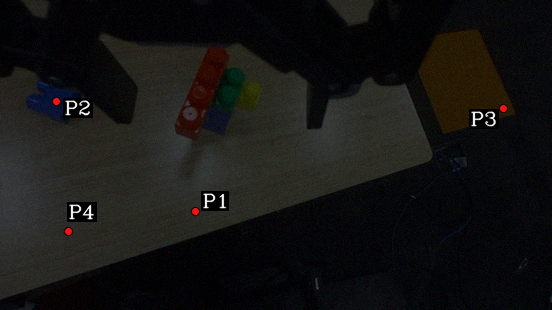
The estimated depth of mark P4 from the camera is forty-nine centimetres.
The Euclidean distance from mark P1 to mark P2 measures twenty-eight centimetres.
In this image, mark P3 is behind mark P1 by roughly one hundred fifty-three centimetres.
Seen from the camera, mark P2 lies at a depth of fifty centimetres.
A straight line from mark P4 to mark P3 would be two hundred forty-four centimetres long.
